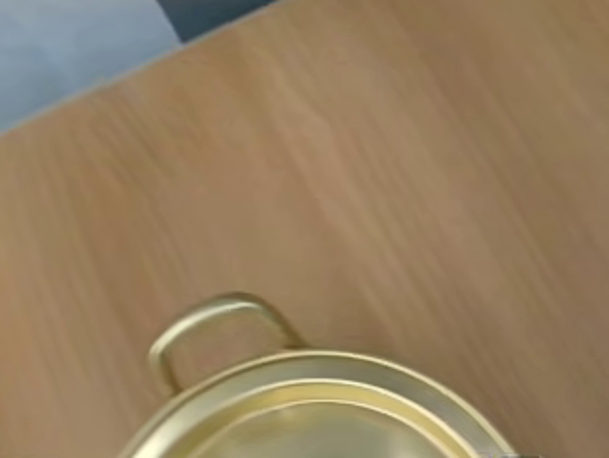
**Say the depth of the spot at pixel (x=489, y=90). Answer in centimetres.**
Maybe 39.7 centimetres.

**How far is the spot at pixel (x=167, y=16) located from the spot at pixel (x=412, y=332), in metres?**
Estimated: 0.232 metres.

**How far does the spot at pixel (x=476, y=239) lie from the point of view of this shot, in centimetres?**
The spot at pixel (x=476, y=239) sits about 36.4 centimetres away.

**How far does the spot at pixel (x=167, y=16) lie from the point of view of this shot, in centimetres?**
Around 44.7 centimetres.

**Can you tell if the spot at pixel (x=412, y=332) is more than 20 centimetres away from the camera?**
Yes

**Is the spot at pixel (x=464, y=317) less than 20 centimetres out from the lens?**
No

